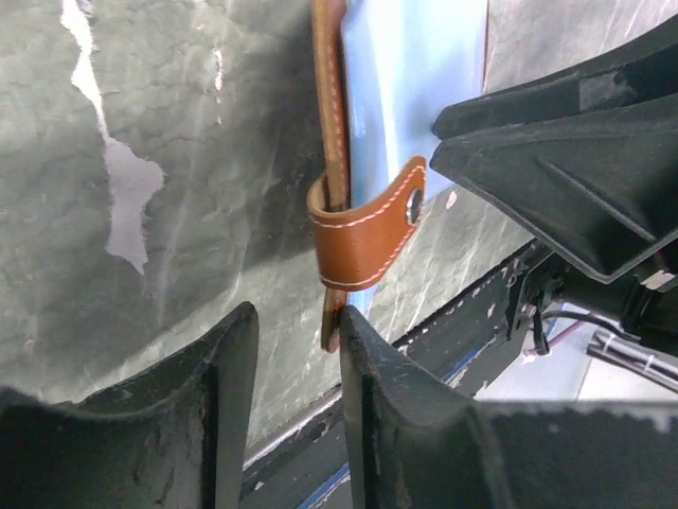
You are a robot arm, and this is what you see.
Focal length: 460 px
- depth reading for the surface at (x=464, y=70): 20.3 cm.
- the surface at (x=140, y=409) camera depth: 6.6 cm.
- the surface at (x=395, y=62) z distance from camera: 16.6 cm.
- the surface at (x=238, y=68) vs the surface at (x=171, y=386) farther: The surface at (x=238, y=68).
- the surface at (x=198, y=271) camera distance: 14.9 cm.
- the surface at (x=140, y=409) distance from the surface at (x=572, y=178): 15.6 cm.
